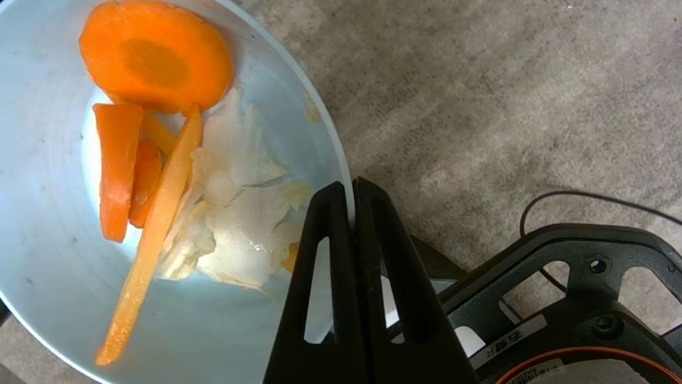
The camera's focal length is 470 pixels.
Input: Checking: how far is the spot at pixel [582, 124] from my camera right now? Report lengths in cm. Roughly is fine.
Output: 70 centimeters.
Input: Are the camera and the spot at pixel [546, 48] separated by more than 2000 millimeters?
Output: No.
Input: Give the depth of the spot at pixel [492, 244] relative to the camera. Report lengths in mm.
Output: 760 millimeters.
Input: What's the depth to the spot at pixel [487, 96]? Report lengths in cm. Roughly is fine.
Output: 69 centimeters.
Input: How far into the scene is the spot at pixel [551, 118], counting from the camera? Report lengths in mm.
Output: 694 millimeters.
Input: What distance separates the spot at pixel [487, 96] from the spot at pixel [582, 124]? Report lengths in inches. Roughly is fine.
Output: 6 inches.
